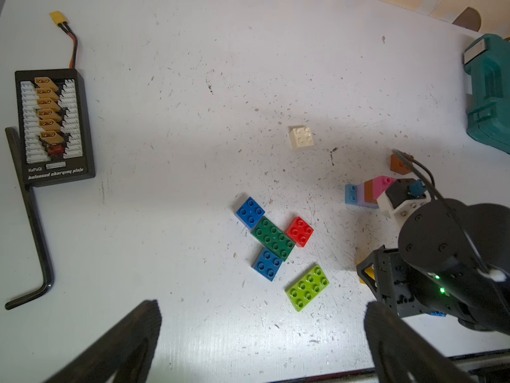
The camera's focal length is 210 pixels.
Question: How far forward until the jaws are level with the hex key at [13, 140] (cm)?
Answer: 20.6

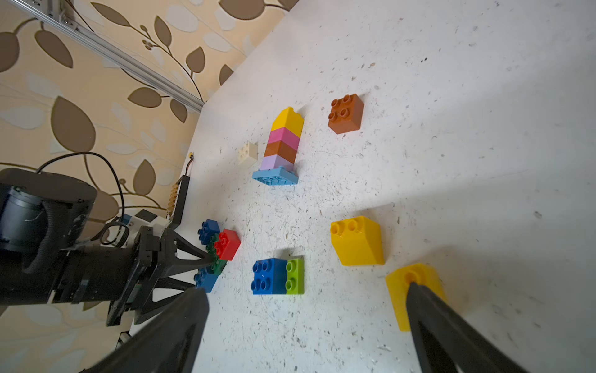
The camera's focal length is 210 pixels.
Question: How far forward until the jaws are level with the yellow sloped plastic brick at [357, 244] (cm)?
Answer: 6.3

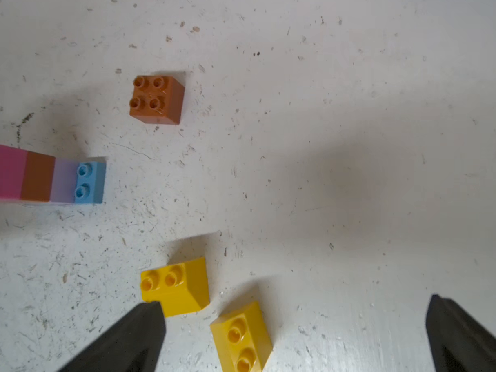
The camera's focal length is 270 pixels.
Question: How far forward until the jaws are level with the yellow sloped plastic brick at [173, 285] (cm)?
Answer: 6.0

